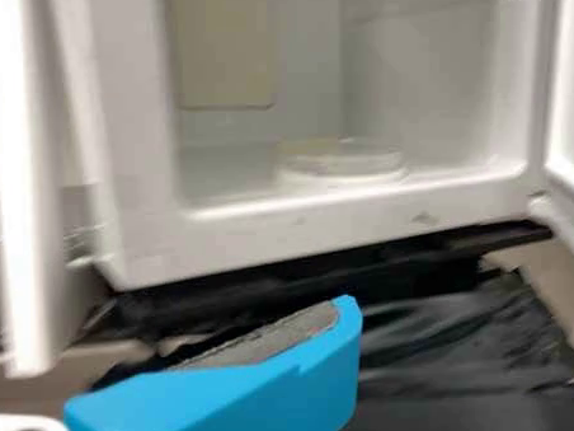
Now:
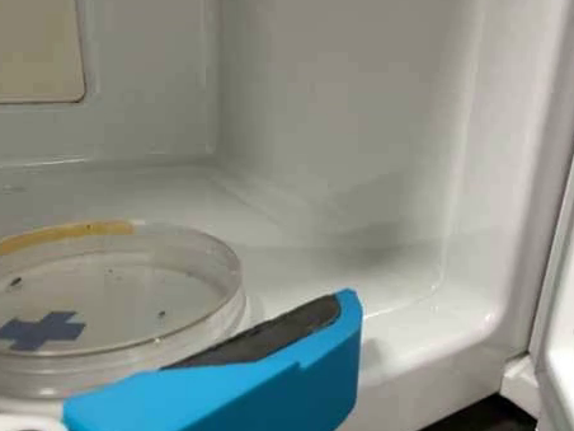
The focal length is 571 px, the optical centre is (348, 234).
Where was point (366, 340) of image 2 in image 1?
[458, 177]
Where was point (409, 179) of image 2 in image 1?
[471, 113]
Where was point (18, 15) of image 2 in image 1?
[241, 59]
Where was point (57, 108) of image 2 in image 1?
[257, 112]
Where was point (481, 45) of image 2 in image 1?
[503, 38]
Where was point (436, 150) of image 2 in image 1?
[484, 94]
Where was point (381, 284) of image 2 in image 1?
[461, 167]
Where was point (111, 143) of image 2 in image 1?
[284, 133]
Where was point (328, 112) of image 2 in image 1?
[421, 91]
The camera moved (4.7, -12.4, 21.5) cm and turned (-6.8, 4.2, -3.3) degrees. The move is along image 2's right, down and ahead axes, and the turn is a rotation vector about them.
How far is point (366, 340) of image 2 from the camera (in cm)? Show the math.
Match in image 1: (458, 177)
Lens distortion: small
Corrected for the turn = (458, 177) rotated by (6.8, -4.2, 3.3) degrees = (422, 114)
Disparity in y = 114 - 340 = -226 px
Pixels from centre = 114 - 234 = -120 px
Depth = (focal length × move down - pixels from centre × move ahead) / disparity = (571 × (-12.4) - (-120) × 21.5) / (-226) = (-7080.4 - (-2580)) / (-226) = -4500.4 / (-226) = 19.9 cm
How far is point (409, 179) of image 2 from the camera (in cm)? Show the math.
Match in image 1: (471, 113)
Lens distortion: small
Corrected for the turn = (471, 113) rotated by (6.8, -4.2, 3.3) degrees = (440, 49)
Disparity in y = 49 - 179 = -130 px
Pixels from centre = 49 - 234 = -185 px
Depth = (focal length × move down - pixels from centre × move ahead) / disparity = (571 × (-12.4) - (-185) × 21.5) / (-130) = (-7080.4 - (-3977.5)) / (-130) = -3102.9 / (-130) = 23.9 cm
